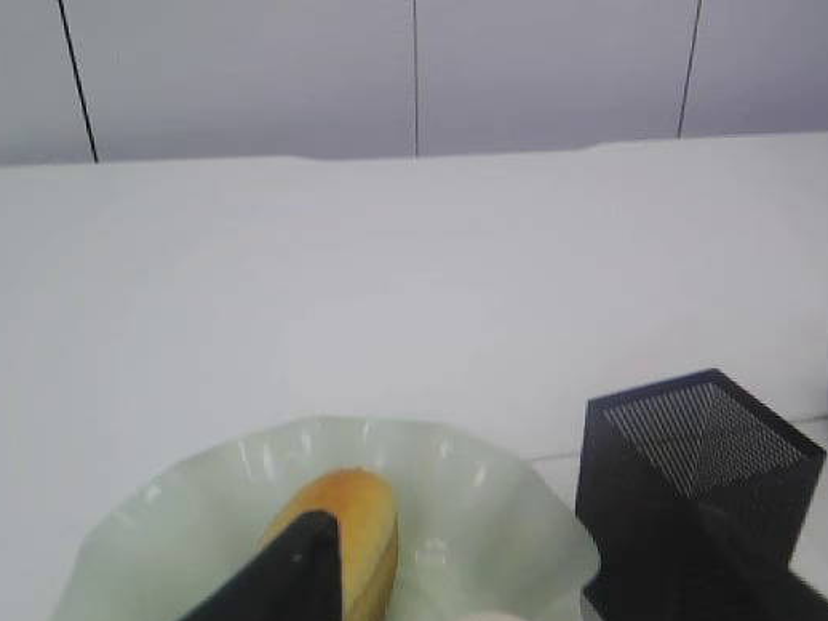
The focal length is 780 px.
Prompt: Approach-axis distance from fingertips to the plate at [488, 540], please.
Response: 0.225m

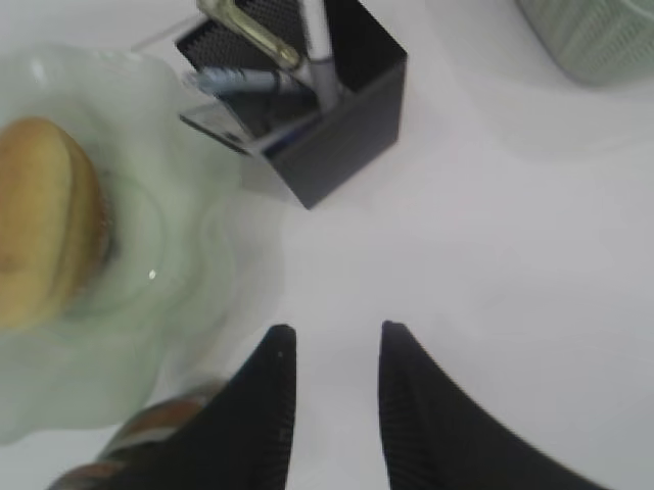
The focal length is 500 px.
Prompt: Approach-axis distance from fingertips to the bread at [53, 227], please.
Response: 0.140m

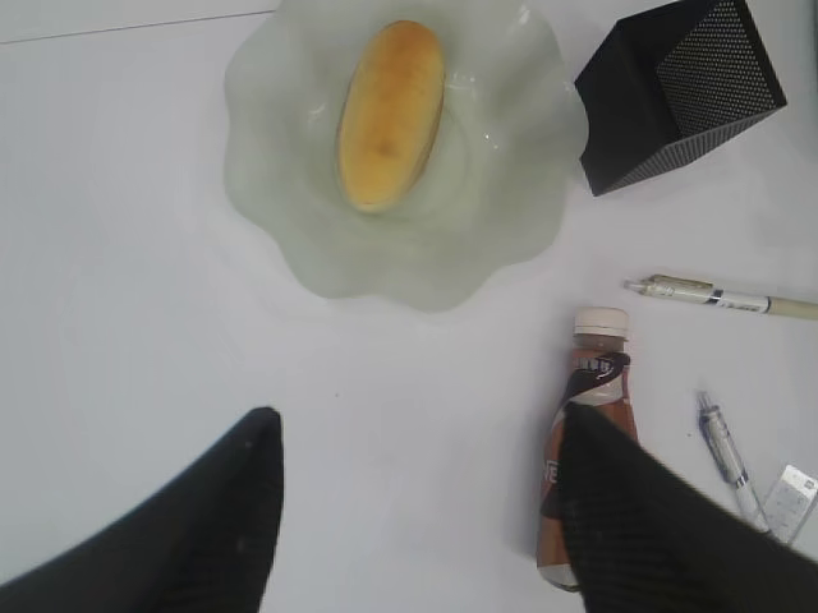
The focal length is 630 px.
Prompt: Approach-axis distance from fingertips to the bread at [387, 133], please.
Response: 0.266m

